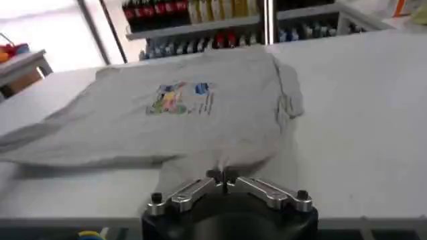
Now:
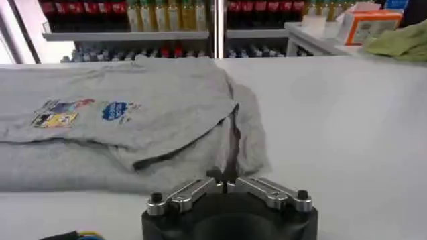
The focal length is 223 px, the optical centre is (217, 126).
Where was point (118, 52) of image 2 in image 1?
[181, 43]
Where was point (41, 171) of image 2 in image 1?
[172, 121]
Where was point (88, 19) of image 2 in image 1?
[158, 19]
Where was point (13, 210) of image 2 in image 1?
[166, 138]
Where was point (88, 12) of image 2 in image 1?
[158, 13]
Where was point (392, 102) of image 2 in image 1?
[412, 70]
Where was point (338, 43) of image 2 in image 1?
[386, 16]
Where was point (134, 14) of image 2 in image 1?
[194, 9]
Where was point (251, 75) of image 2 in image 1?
[294, 57]
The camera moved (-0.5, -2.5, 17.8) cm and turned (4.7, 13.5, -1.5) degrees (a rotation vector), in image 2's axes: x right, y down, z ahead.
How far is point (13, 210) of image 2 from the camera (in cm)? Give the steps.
Same point in image 1: (166, 138)
Lens distortion: small
Without the rotation = (166, 138) rotated by (-4.7, -13.5, 1.5) degrees = (105, 156)
Shift in x = 105 − 13 = 92 px
Pixels from centre = 105 − 217 = -112 px
Depth = (focal length × move right − pixels from centre × move ahead) ÷ shift = (223 × (-0.5) − (-112) × 17.8) ÷ 92 = (-111.5 − (-1993.6)) ÷ 92 = 1882.1 ÷ 92 = 20.5 cm
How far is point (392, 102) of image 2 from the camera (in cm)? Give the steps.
Same point in image 1: (412, 70)
Lens distortion: small
Without the rotation = (412, 70) rotated by (-4.7, -13.5, 1.5) degrees = (333, 100)
Shift in x = 333 − 392 = -59 px
Pixels from centre = 333 − 217 = 116 px
Depth = (focal length × move right − pixels from centre × move ahead) ÷ shift = (223 × (-0.5) − 116 × 17.8) ÷ (-59) = (-111.5 − 2064.8) ÷ (-59) = -2176.3 ÷ (-59) = 36.9 cm
